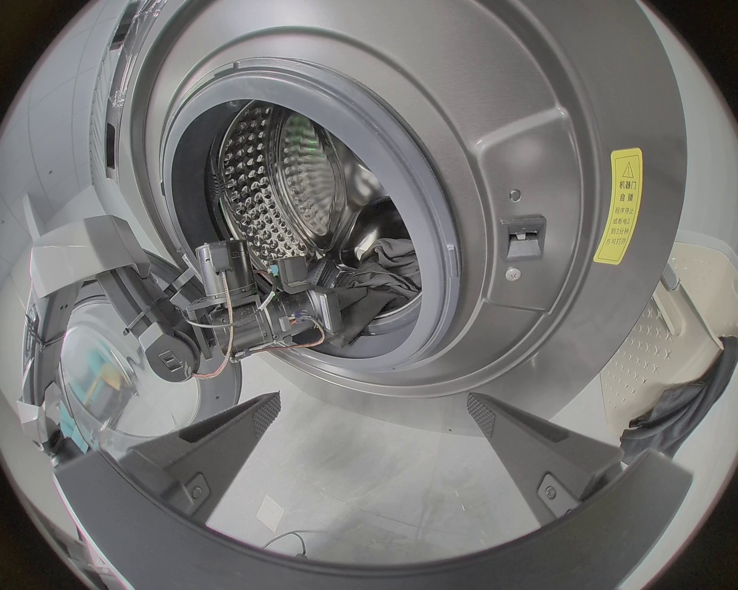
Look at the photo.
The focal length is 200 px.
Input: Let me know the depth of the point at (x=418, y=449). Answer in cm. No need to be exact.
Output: ~38 cm
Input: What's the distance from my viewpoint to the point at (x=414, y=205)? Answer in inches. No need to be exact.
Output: ~3 in
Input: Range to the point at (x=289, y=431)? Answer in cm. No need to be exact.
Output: ~52 cm
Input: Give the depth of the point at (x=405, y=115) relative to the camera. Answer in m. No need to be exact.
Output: ~0.06 m
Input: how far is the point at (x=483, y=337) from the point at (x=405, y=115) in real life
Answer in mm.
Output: ~147 mm
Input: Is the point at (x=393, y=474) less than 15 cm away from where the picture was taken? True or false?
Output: false
